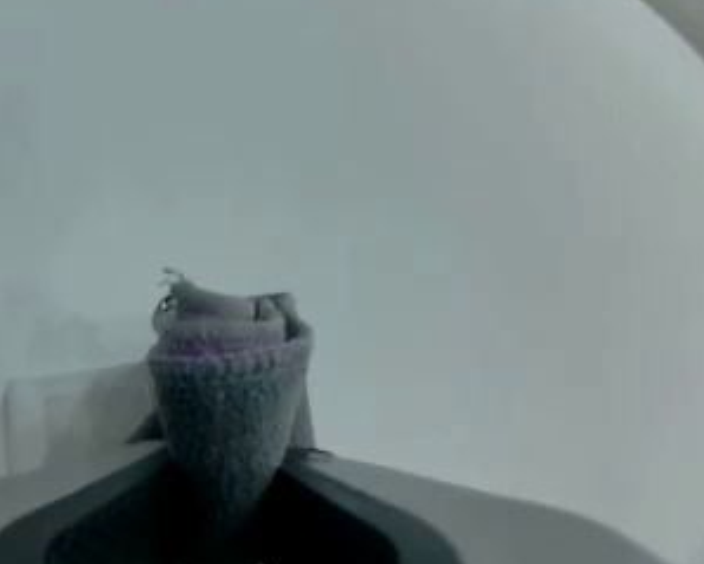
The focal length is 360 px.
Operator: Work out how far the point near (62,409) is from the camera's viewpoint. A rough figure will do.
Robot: 10 cm
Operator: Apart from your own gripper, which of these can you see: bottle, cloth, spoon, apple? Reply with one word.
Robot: Cloth
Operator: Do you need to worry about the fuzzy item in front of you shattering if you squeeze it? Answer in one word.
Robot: No
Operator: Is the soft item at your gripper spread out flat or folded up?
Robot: Folded up
